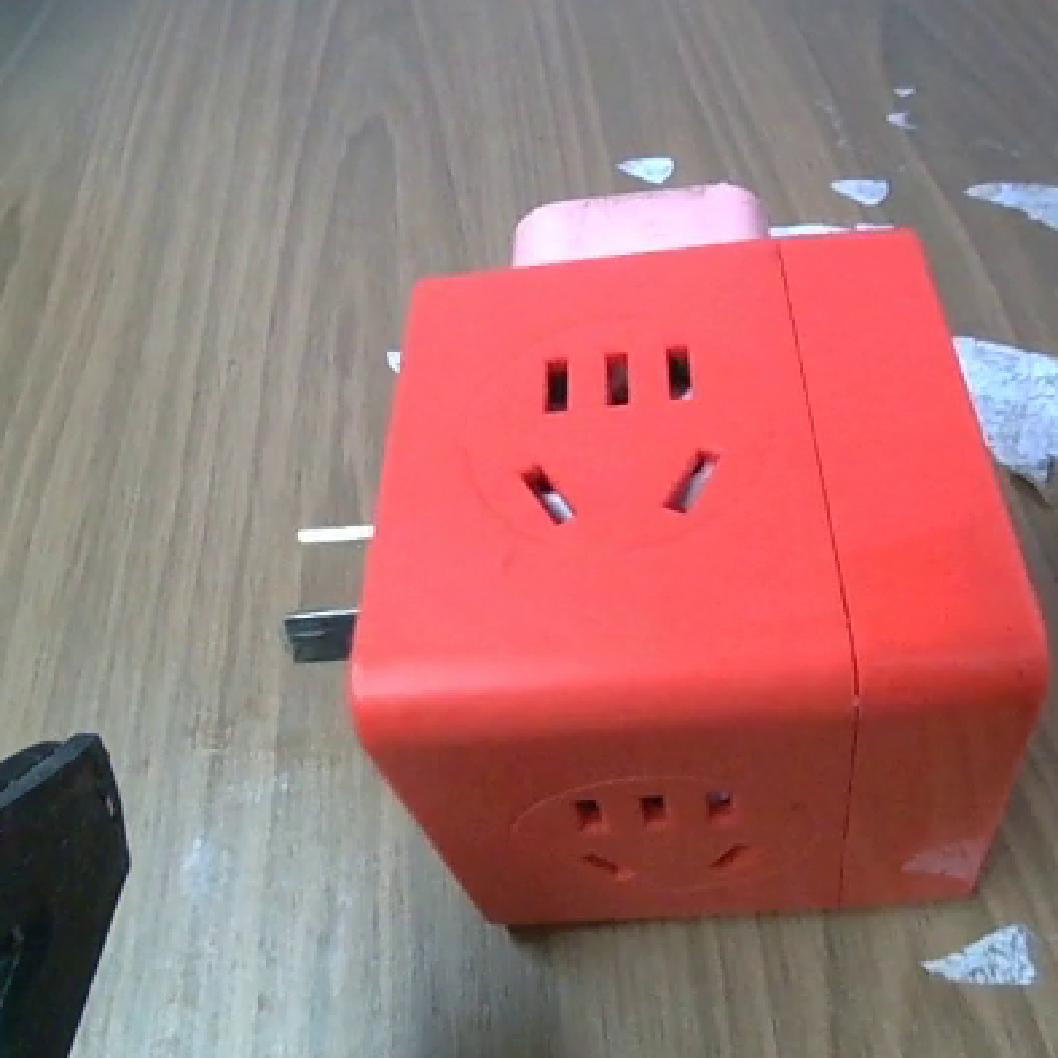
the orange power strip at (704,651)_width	5.7cm
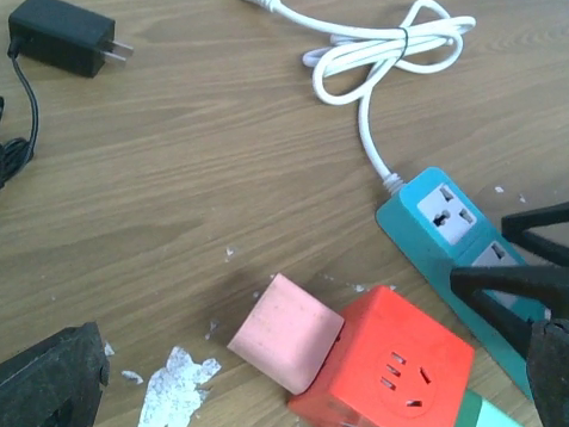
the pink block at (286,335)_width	4.1cm
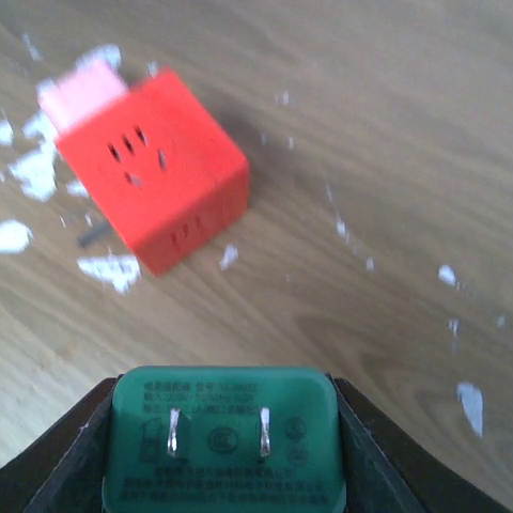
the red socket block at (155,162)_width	5.8cm
